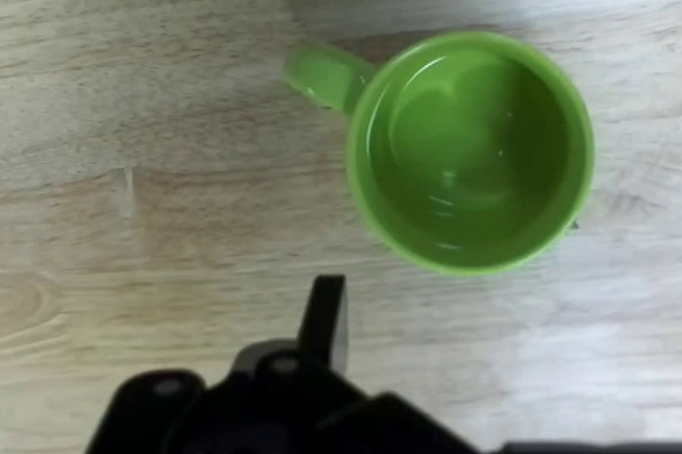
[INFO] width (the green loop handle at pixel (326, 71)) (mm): 21
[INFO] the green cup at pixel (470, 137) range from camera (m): 0.288
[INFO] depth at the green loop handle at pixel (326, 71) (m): 0.239
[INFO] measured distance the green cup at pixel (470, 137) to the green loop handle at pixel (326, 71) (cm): 7.7
